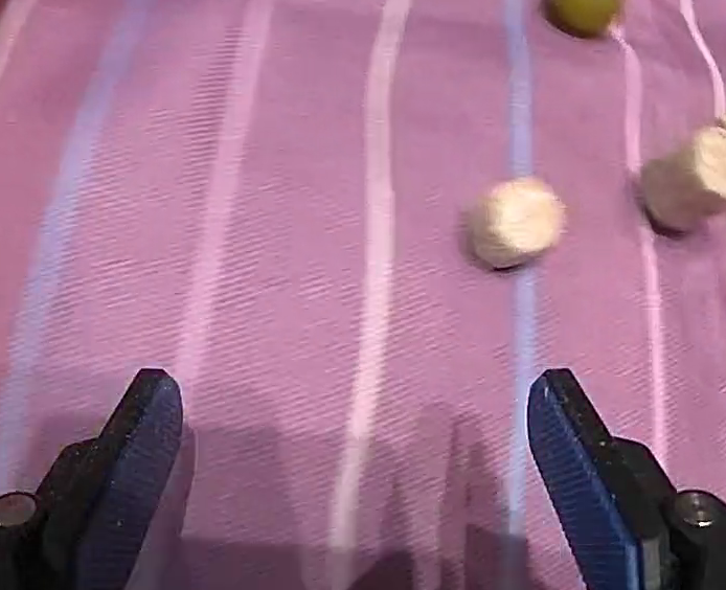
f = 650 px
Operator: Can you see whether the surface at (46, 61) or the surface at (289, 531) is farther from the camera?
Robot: The surface at (46, 61) is the farther one.
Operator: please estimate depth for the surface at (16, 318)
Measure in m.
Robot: The surface at (16, 318) sits about 0.150 m away.
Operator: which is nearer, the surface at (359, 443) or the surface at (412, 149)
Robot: That's the surface at (359, 443).
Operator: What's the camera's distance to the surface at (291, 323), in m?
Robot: The surface at (291, 323) sits about 0.163 m away.
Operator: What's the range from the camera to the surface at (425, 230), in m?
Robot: I'd say 0.177 m.
